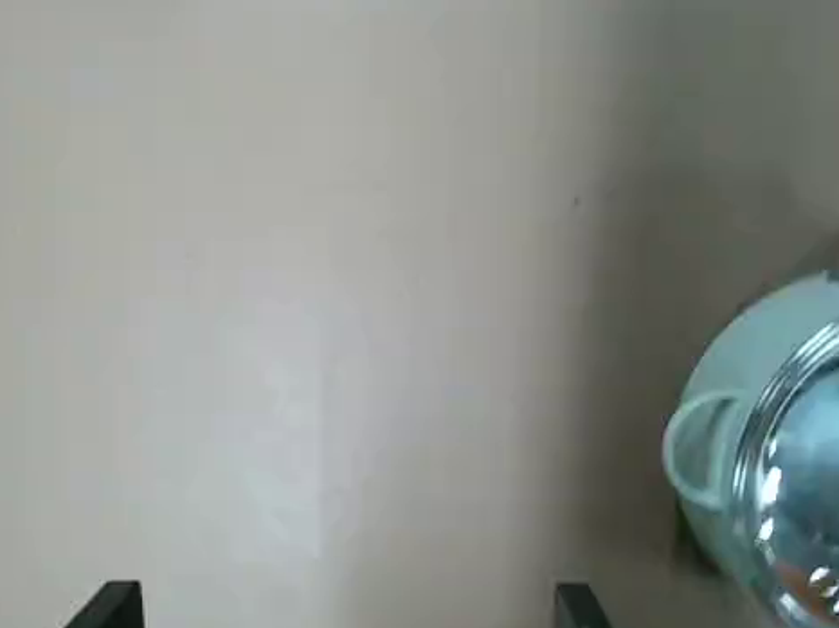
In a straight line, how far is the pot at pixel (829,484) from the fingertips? 17.7 in.
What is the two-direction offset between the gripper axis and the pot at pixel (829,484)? Right by 12.1 in and down by 2.8 in.
